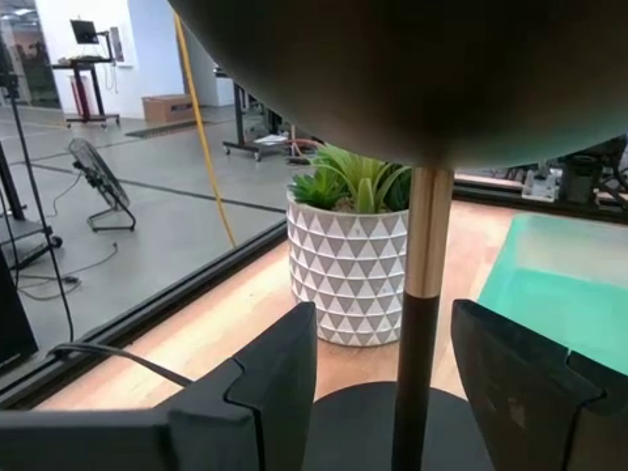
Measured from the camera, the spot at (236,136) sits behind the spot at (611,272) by 436 centimetres.
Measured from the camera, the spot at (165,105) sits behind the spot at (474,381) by 527 centimetres.
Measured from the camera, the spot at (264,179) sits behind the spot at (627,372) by 332 centimetres.
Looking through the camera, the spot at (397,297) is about 37 centimetres away.
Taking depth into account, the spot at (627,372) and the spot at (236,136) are 480 centimetres apart.
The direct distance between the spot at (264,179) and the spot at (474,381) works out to 362 centimetres.
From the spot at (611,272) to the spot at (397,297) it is 29 centimetres.
